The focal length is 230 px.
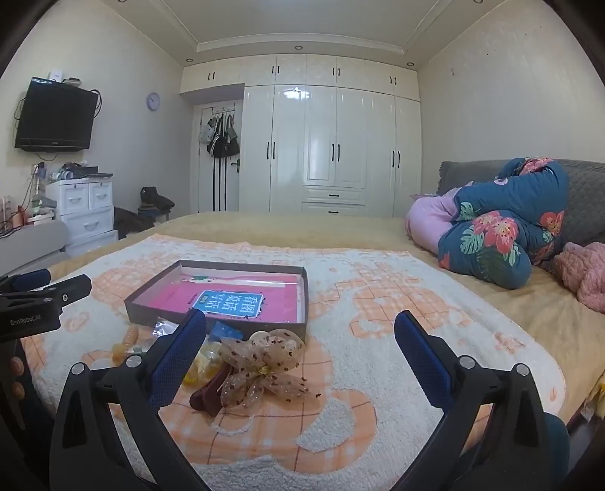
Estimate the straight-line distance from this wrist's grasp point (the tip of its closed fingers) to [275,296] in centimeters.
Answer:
32.5

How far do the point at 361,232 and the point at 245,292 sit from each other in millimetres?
848

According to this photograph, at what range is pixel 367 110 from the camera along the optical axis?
2.502m

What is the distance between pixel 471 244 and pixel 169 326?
2.399 feet

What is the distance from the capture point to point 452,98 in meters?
1.702

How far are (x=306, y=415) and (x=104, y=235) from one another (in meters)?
1.814

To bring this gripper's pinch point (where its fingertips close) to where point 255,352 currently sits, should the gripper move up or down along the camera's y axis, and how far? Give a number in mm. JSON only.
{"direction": "down", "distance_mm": 72}

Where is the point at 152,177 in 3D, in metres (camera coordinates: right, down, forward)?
(-1.779, -0.860, 2.302)

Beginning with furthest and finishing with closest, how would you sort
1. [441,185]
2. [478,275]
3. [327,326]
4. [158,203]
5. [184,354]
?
[158,203] → [441,185] → [478,275] → [327,326] → [184,354]

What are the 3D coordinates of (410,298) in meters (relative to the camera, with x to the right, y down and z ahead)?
(0.228, 0.105, 0.435)

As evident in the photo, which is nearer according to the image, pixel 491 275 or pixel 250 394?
pixel 250 394

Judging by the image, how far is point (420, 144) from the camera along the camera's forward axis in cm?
257.5

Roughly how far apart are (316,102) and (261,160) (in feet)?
3.408

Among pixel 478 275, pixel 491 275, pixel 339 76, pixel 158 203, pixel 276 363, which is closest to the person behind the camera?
pixel 276 363

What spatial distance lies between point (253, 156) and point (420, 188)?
2.194 m

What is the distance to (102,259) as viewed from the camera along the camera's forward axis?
1.721 feet

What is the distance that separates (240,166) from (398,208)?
82.38 inches

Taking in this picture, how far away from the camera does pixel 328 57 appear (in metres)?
2.308

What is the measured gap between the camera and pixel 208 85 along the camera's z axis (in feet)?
7.899

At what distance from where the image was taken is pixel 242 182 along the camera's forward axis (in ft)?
9.105

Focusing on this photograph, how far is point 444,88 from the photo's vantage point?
1.789 metres

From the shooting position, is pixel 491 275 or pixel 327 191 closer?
pixel 491 275

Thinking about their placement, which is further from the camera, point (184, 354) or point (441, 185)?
point (441, 185)

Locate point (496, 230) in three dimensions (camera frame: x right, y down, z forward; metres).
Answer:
(0.521, -0.047, 0.451)

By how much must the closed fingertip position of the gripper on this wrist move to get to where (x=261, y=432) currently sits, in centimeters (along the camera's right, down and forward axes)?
(-3.6, 13.0, 3.0)

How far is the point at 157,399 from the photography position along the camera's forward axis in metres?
0.053

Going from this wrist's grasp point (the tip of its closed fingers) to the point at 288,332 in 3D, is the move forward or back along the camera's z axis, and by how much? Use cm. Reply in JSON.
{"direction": "forward", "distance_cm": 10.3}
